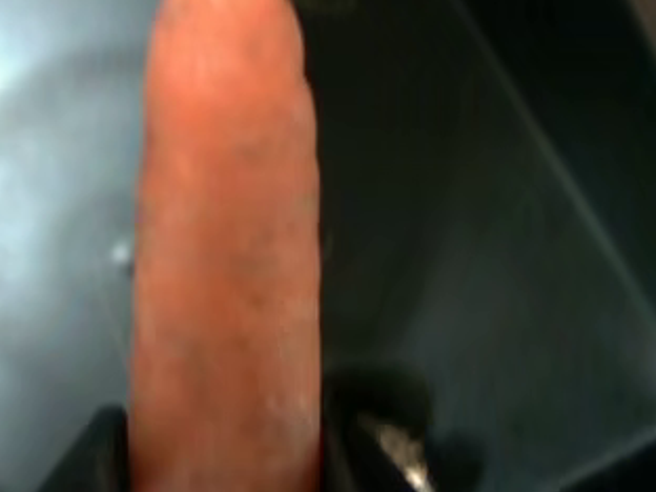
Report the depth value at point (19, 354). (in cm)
15.0 cm

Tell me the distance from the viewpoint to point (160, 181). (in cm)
7.9 cm

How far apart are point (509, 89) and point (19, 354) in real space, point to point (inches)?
4.7 in

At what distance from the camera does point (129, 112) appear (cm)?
12.9 cm

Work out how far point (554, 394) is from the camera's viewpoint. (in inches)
7.1 in

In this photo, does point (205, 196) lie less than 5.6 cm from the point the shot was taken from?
no

